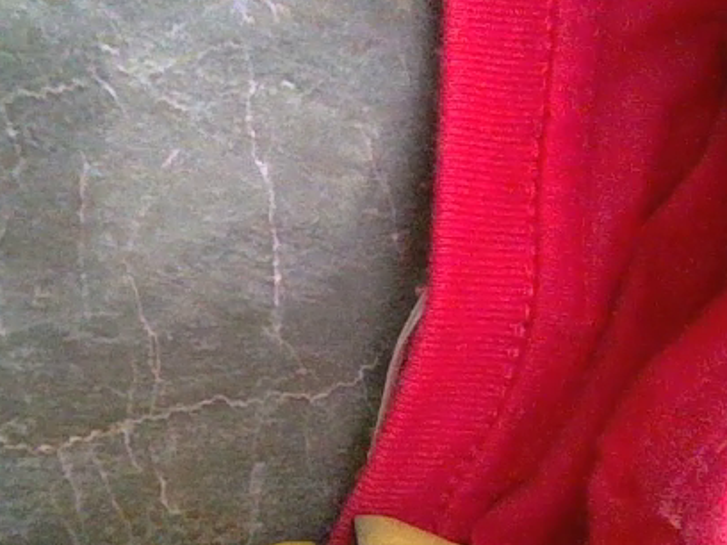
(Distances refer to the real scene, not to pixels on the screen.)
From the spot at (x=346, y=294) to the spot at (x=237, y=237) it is 0.7 in.
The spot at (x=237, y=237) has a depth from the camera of 3.2 in.
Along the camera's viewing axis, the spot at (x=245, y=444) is 3.4 in out.
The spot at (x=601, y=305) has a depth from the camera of 3.6 in.
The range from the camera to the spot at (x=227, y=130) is 3.1 in.
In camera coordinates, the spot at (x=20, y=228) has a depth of 2.7 in.
